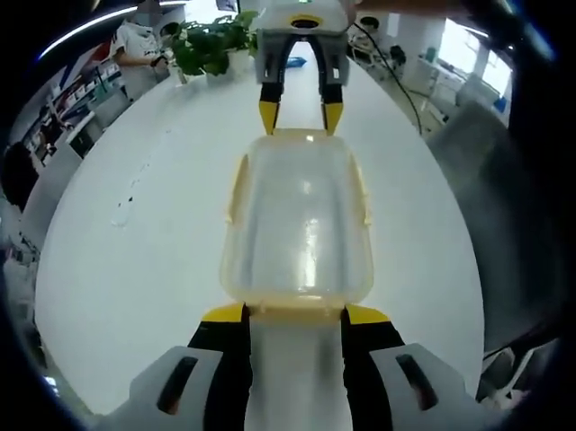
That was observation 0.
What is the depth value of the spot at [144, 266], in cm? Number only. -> 19.5
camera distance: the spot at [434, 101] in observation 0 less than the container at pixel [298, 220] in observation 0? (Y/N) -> N
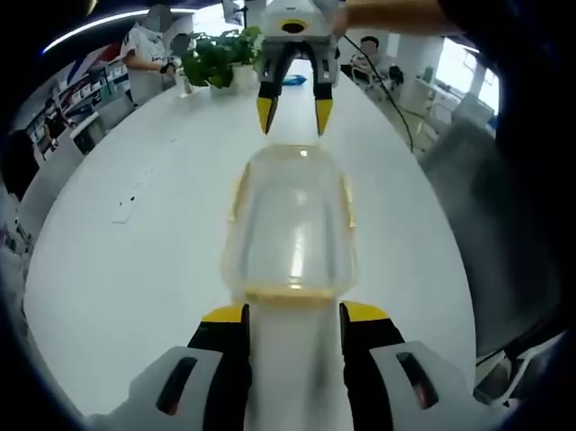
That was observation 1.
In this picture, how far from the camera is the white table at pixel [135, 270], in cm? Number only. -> 19.1
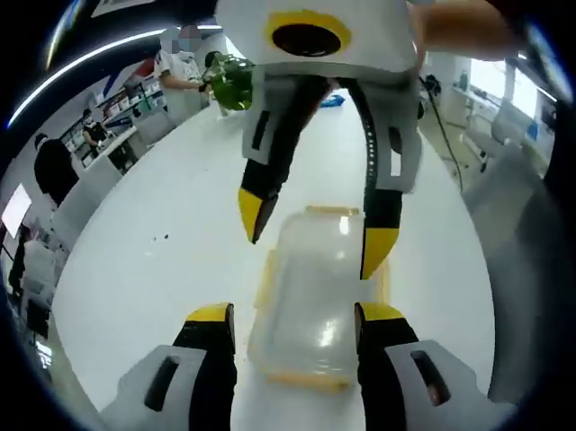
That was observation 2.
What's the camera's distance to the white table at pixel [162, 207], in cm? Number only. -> 38.5
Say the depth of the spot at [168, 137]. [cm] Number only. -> 79.5
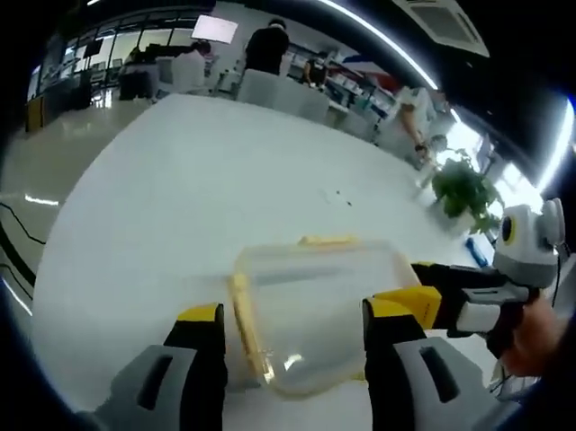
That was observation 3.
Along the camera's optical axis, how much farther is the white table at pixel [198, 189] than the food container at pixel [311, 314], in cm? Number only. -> 7.4
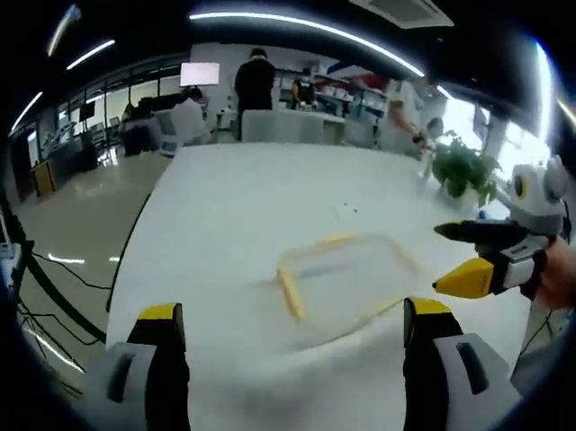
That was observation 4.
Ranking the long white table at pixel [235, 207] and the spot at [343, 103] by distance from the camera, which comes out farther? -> spot at [343, 103]
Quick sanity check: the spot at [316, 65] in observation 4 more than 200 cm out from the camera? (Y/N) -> Y
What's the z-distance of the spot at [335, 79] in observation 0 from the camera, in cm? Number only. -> 16.4
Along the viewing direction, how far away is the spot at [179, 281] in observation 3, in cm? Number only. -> 15.3
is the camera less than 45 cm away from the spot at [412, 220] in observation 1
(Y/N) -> Y
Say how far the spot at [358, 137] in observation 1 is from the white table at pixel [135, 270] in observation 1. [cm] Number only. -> 50.8
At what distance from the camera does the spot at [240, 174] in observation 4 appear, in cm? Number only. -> 54.9
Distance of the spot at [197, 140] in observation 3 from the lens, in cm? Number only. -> 34.3
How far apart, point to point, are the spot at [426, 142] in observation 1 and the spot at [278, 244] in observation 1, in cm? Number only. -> 280.9
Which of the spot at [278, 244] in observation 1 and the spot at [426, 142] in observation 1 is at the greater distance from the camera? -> spot at [426, 142] in observation 1
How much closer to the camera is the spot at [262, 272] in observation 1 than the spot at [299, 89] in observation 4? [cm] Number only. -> 310.4
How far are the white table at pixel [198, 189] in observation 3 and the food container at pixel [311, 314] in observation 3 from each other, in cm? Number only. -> 22.1
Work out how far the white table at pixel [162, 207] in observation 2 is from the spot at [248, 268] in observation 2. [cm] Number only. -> 30.2
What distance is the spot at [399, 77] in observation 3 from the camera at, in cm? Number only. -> 374.2
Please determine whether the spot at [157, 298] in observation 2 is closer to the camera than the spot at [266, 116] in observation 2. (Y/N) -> N
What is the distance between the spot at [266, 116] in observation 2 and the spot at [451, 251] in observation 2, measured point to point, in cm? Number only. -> 31.3
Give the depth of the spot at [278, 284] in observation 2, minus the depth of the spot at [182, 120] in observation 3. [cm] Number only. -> -15.9
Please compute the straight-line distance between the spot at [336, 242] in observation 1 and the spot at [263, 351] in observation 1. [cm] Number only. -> 15.5
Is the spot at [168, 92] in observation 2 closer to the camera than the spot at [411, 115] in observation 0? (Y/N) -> Y
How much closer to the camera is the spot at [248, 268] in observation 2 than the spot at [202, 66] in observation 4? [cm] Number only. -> 149.2
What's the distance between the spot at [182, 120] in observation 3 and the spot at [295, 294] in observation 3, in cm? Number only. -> 49.5
